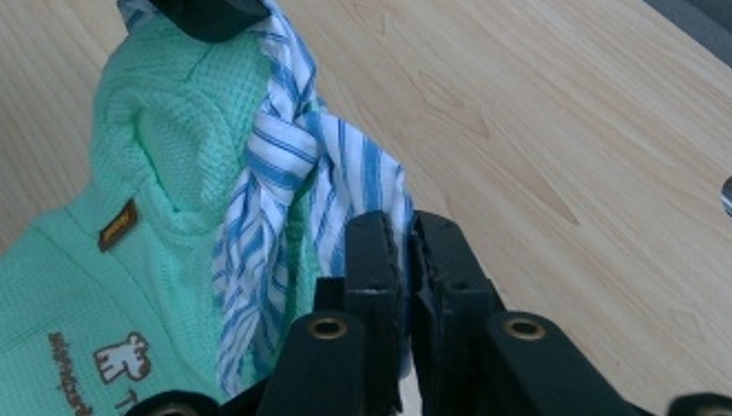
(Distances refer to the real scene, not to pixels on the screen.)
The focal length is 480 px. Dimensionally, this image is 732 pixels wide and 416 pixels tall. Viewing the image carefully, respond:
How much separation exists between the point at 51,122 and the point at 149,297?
12.7cm

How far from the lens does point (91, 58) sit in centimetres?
28.4

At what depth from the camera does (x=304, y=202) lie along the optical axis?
109 millimetres

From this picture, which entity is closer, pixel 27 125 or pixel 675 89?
pixel 27 125

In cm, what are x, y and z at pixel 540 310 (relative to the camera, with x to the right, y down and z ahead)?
(8.8, 5.2, 24.2)

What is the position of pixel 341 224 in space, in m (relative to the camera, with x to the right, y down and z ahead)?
(-0.005, 0.003, 0.100)

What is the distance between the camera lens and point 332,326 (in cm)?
6.7

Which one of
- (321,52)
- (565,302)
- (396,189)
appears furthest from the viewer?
(321,52)

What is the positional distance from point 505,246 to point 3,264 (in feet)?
0.81

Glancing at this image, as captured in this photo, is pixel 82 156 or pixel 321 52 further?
pixel 321 52

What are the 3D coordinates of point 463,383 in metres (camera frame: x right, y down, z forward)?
(0.015, 0.027, 0.074)

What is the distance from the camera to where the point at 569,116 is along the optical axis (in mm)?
302

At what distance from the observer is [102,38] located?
0.957 feet

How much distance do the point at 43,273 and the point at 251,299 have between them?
0.18 meters

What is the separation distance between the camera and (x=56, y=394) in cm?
19.9

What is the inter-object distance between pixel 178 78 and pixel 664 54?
0.33 metres

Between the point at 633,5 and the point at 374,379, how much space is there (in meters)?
0.39

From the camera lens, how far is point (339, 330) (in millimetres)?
66

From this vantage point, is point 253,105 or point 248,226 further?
point 253,105

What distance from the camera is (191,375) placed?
0.20m

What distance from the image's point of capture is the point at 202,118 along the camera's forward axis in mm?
139

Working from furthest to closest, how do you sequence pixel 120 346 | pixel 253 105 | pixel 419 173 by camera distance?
pixel 419 173 → pixel 120 346 → pixel 253 105

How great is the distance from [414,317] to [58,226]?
0.717 feet
